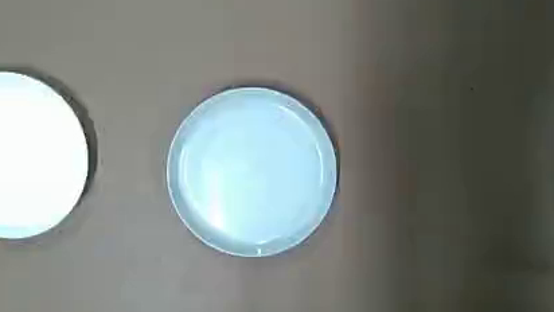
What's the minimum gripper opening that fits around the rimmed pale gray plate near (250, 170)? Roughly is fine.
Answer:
19 centimeters
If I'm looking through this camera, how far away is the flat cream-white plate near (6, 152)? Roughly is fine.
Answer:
58 centimeters
